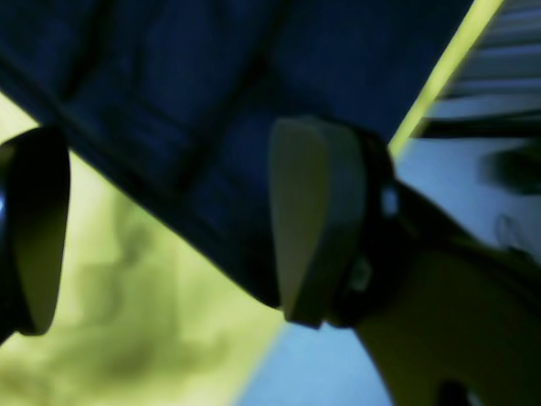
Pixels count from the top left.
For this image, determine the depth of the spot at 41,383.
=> I'd estimate 17.0 centimetres.
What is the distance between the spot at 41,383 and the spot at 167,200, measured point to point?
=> Around 8.1 centimetres, point to point.
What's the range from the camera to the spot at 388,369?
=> 9.3 centimetres.
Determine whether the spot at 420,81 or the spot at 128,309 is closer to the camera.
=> I'd say the spot at 128,309.
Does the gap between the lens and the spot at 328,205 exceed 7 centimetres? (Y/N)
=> Y.
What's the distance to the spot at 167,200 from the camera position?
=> 18.3 centimetres from the camera.
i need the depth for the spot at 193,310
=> Around 20.1 centimetres.
